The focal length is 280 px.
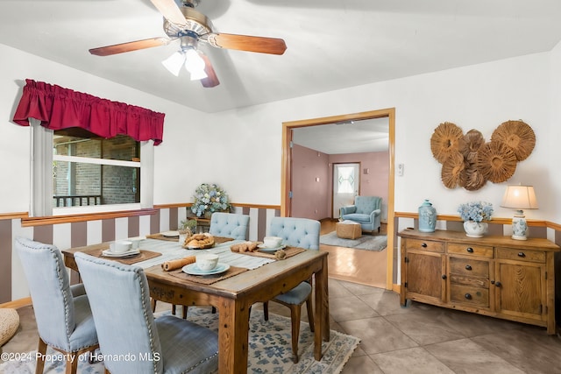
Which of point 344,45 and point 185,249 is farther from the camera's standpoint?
point 344,45

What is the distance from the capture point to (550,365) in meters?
1.88

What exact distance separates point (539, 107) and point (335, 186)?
708 cm

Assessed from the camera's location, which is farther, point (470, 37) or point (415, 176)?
point (415, 176)

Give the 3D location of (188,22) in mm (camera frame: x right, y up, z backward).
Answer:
(-543, 977, -1662)

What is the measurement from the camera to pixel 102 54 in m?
1.95

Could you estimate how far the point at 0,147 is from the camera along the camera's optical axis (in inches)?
100

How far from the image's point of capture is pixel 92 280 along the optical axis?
1.17 m

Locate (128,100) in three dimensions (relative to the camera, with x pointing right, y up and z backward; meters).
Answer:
(-1.92, 1.10, -3.54)

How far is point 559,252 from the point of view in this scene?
7.82 ft

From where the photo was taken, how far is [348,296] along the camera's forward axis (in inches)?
121

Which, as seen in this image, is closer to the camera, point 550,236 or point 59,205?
point 550,236

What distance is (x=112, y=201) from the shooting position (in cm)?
355

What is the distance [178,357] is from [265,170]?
10.1 ft

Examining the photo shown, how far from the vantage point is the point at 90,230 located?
316 centimetres

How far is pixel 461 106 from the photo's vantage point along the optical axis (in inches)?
114

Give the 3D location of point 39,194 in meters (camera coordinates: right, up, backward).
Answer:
(-2.36, -0.07, -2.74)

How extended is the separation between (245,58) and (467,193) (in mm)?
2609

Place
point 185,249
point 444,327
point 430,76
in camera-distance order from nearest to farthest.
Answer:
point 185,249, point 444,327, point 430,76

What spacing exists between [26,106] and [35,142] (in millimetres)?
341

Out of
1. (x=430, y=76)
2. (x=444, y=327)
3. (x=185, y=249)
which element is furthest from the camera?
(x=430, y=76)

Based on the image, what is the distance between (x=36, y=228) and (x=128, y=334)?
2396 millimetres

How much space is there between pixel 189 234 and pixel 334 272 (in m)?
2.34
